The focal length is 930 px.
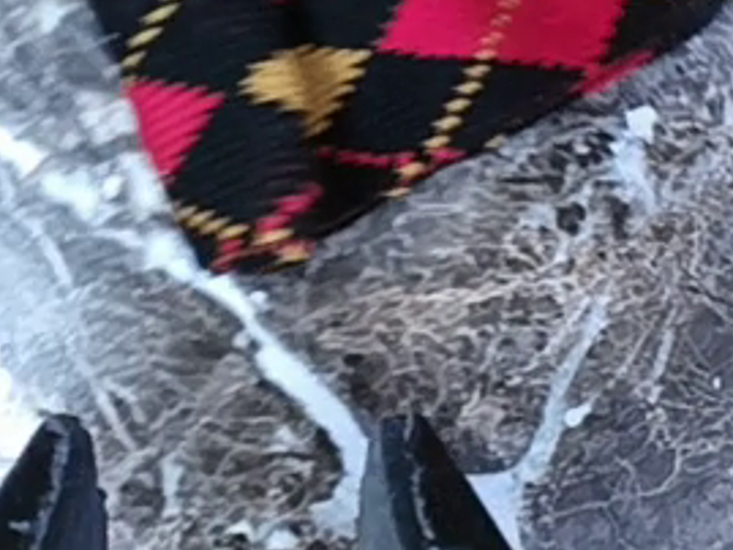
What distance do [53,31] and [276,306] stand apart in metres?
0.060

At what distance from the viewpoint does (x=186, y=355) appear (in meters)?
0.156

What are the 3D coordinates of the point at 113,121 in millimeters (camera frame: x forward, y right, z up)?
(149, -42, 25)

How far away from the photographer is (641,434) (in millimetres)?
173

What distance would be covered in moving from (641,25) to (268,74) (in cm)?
6.6

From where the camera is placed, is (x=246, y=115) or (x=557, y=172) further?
(x=557, y=172)

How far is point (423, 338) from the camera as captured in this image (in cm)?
16.3

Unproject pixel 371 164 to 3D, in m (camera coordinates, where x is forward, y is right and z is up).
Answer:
(0.145, 0.001, 0.017)

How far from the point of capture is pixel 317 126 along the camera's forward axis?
14.3 cm

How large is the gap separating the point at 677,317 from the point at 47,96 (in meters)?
0.121

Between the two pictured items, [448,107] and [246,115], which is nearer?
[246,115]

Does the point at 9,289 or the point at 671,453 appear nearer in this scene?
the point at 9,289

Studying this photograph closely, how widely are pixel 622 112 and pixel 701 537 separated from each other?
0.284 ft

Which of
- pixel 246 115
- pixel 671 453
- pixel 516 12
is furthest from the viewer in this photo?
pixel 671 453

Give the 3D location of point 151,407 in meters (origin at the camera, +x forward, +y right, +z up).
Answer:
(0.156, -0.036, -0.023)

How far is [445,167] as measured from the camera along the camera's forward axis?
0.150 metres

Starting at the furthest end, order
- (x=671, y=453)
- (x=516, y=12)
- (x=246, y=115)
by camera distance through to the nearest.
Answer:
1. (x=671, y=453)
2. (x=516, y=12)
3. (x=246, y=115)

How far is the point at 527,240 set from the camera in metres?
0.165

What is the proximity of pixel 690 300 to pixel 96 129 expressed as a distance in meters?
0.113

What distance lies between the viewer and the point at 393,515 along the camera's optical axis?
73 mm

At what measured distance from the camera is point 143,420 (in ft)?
0.510

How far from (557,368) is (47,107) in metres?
0.101

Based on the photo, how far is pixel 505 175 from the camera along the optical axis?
0.163 m
